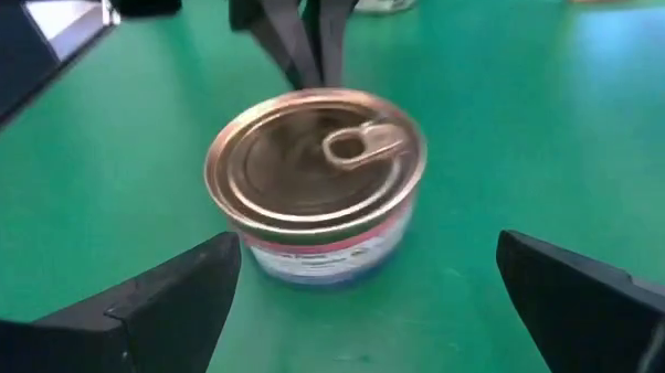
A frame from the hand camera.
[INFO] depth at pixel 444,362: 123 mm
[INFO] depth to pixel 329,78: 180 mm
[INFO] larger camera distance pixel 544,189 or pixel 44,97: Pixel 44,97
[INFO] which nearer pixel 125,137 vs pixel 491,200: Pixel 491,200
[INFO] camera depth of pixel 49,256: 169 mm
